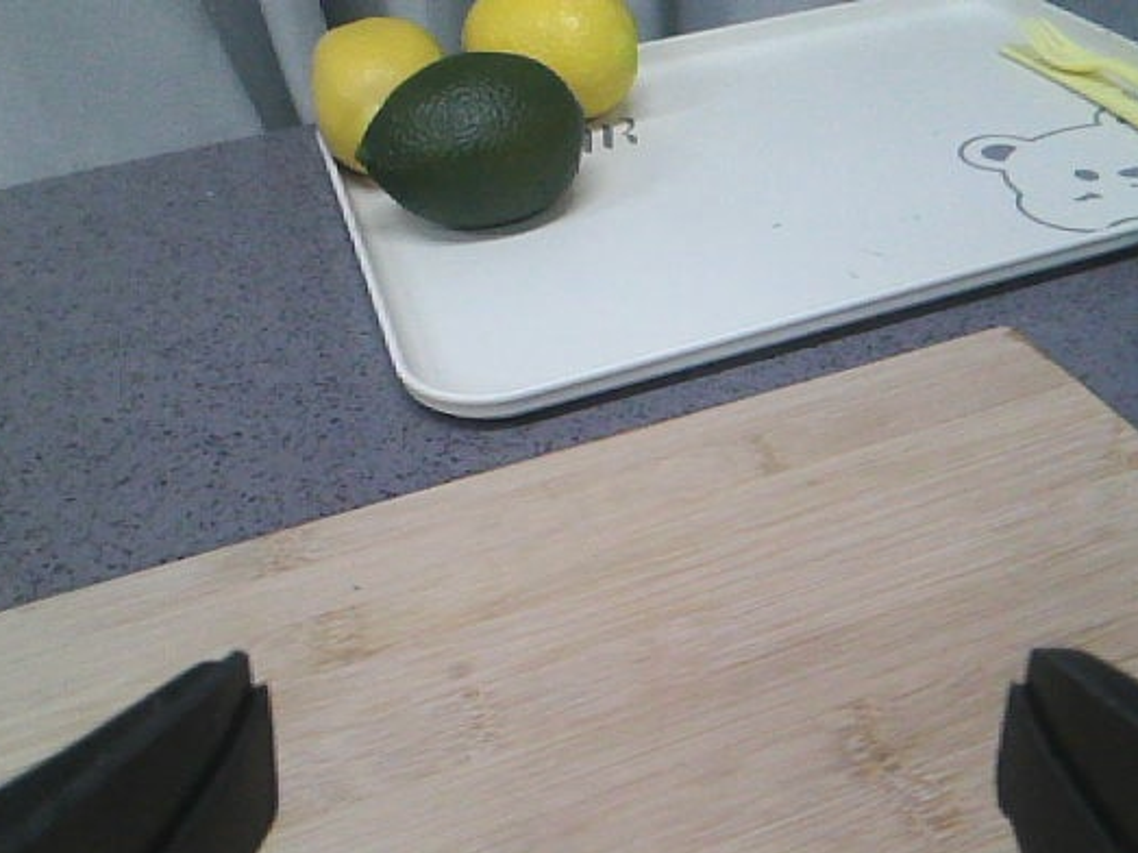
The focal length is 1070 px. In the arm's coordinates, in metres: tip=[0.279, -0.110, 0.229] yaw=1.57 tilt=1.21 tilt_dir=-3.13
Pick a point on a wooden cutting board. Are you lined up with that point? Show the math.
Wooden cutting board: pixel (640, 706)
Spot straight below the gripper: below the picture
Offset right in the picture ≈ 0.003 m
Offset up in the picture ≈ 0.081 m
Picture right, in the arm's axes = (cos(yaw), sin(yaw)) = (cos(1.57), sin(1.57)) = (0.001, 1.000)
Picture up, in the arm's axes = (-sin(yaw), cos(yaw)) = (-1.000, 0.001)
Move = offset right · picture right + offset up · picture up = 0.003 · (0.001, 1.000) + 0.081 · (-1.000, 0.001) = (-0.081, 0.003) m
New position = tip + move = (0.279, -0.110) + (-0.081, 0.003) = (0.198, -0.107) m
Length of the move = √((-0.081)² + 0.003²) = 0.081 m
Lined up (within 0.02 m)? 0.081 ≥ 0.02, so no
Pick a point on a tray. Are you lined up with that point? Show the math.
Tray: pixel (819, 168)
Spot straight below the gripper: below the picture
Offset right in the picture ≈ 0.081 m
Offset up in the picture ≈ 0.365 m
Picture right, in the arm's axes = (cos(yaw), sin(yaw)) = (cos(1.57), sin(1.57)) = (0.001, 1.000)
Picture up, in the arm's axes = (-sin(yaw), cos(yaw)) = (-1.000, 0.001)
Move = offset right · picture right + offset up · picture up = 0.081 · (0.001, 1.000) + 0.365 · (-1.000, 0.001) = (-0.365, 0.081) m
New position = tip + move = (0.279, -0.110) + (-0.365, 0.081) = (-0.086, -0.029) m
Length of the move = √((-0.365)² + 0.081²) = 0.374 m
Lined up (within 0.02 m)? 0.374 ≥ 0.02, so no
